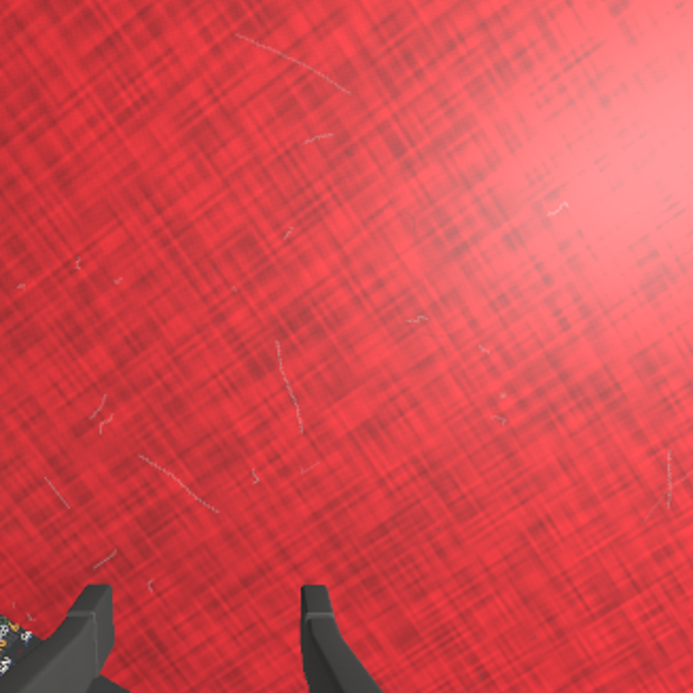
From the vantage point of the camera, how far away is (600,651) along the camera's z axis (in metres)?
0.181

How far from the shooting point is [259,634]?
0.155 meters

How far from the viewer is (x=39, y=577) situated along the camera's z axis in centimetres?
13.9

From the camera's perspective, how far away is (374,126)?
0.161m

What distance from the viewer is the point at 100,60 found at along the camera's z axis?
0.142m

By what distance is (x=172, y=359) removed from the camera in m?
0.148

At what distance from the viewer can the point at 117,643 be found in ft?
0.474

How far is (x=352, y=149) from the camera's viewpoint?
0.159m
